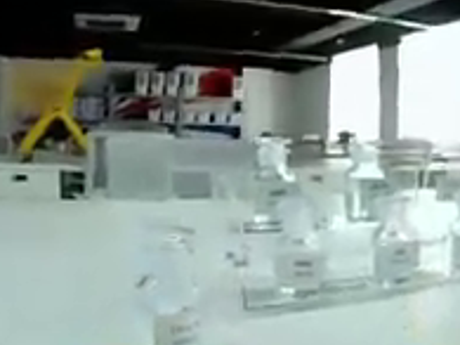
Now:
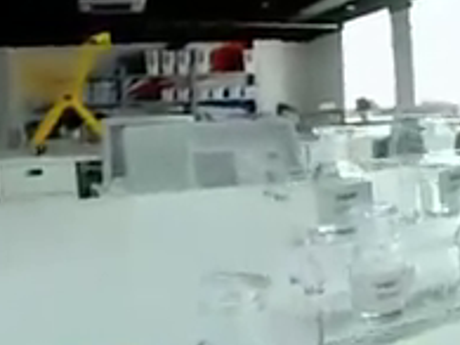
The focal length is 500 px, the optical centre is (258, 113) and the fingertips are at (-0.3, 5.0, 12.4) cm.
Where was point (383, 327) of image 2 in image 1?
[298, 300]
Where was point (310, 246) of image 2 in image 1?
[244, 234]
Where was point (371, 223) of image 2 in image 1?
[297, 217]
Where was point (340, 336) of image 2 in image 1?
[262, 303]
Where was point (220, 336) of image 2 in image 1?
[160, 272]
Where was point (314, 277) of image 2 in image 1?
[244, 255]
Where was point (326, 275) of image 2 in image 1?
[255, 255]
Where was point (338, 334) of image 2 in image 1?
[260, 302]
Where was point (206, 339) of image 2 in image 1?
[148, 273]
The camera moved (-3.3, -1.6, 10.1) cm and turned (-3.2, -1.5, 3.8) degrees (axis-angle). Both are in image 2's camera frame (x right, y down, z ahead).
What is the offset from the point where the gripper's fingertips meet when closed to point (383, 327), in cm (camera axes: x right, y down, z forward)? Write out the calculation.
Match in image 1: (298, 300)
Lens distortion: too large to triangulate
Estimated depth ~ 33.4 cm
Right of the camera ~ 9.1 cm
Down from the camera ~ 15.6 cm
From the fingertips = (right, down, depth) - fingertips = (9.1, 15.6, 33.4) - (-0.3, 5.0, 12.4) = (9.4, 10.6, 21.0) cm
Between the fingers? no
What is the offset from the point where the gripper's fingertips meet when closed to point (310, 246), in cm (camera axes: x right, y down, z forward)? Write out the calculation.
Match in image 1: (244, 234)
Lens distortion: small
Corrected for the turn = (244, 234) rotated by (3.2, 1.5, -3.8) degrees = (264, 205)
Shift in x = 264 - 310 = -46 px
Pixels from centre = 264 - 258 = 6 px
Depth = (focal length * move right - pixels from centre * move ahead) / shift = (500 * (-3.3) - 6 * 10.1) / (-46) = (-1650 - 60.6) / (-46) = -1710.6 / (-46) = 37.2 cm
Right of the camera ~ 4.0 cm
Down from the camera ~ 10.2 cm
From the fingertips = (right, down, depth) - fingertips = (4.0, 10.2, 37.2) - (-0.3, 5.0, 12.4) = (4.3, 5.2, 24.8) cm
Between the fingers? no
